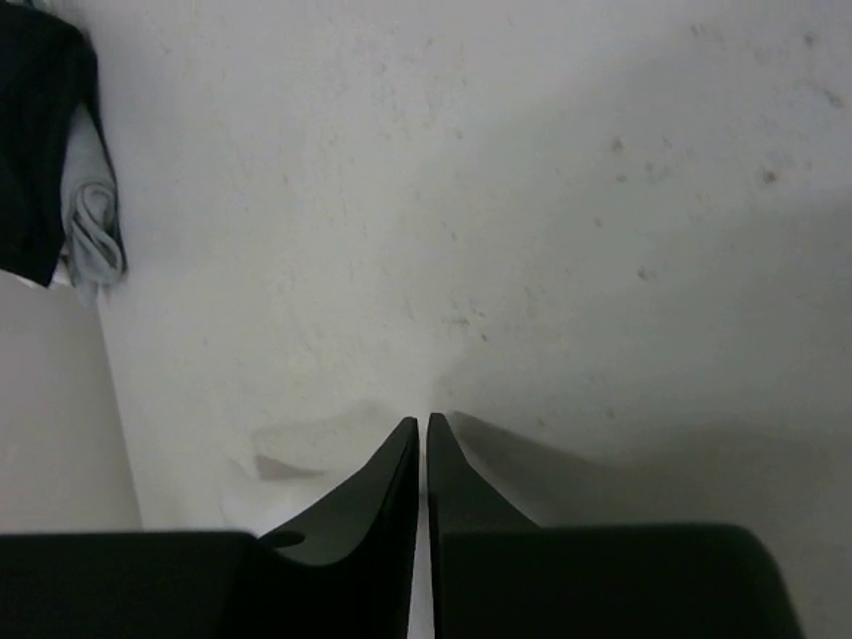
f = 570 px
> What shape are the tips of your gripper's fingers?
They taper to narrow points.
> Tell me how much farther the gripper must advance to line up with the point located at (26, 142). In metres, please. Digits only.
0.301
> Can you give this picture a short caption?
Gripper above a marked pale surface
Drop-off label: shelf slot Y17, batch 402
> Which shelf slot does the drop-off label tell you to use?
Slot Y17
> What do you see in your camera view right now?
My dark gripper is over a pale surface with scattered dark specks, and some dark and grey folded fabric lies at the upper left.
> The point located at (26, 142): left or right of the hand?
left
